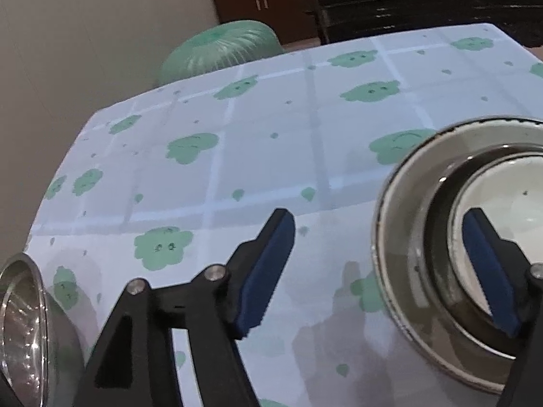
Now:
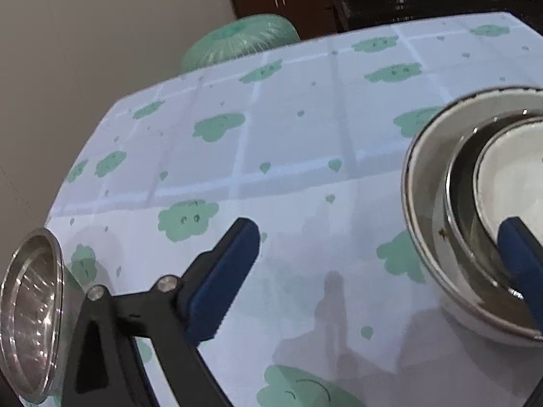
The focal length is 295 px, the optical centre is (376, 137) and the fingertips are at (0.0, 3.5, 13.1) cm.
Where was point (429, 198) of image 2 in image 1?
[404, 234]
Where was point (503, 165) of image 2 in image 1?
[482, 202]
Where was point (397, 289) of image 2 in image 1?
[372, 326]
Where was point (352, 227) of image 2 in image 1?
[325, 262]
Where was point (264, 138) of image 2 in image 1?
[238, 162]
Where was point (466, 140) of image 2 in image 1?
[445, 178]
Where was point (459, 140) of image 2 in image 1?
[438, 177]
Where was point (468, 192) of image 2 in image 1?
[443, 232]
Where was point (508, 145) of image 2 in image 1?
[488, 181]
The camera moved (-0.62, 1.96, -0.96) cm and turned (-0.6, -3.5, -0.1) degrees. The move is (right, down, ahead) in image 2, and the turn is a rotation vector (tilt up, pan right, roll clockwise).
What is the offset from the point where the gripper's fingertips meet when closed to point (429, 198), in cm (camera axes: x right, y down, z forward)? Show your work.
In image 1: (404, 234)
Lens distortion: too large to triangulate
Depth ≈ 14.0 cm
Right of the camera = (x − centre x) × depth ÷ focal length = (429 − 376) × 14.0 ÷ 295 = 2.5 cm
Down from the camera = (y − centre y) × depth ÷ focal length = (198 − 137) × 14.0 ÷ 295 = 2.9 cm
Offset = (right, down, depth) − fingertips = (2.5, 2.9, 14.0) − (0.0, 3.5, 13.1) = (2.5, -0.6, 0.9) cm
Between the fingers? maybe
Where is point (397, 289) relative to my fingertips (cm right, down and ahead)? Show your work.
In image 1: (372, 326)
Lens distortion: too large to triangulate
Depth ≈ 15.8 cm
Right of the camera ≈ 1.3 cm
Down from the camera ≈ 9.0 cm
Offset = (right, down, depth) − fingertips = (1.3, 9.0, 15.8) − (0.0, 3.5, 13.1) = (1.3, 5.5, 2.7) cm
Between the fingers? no
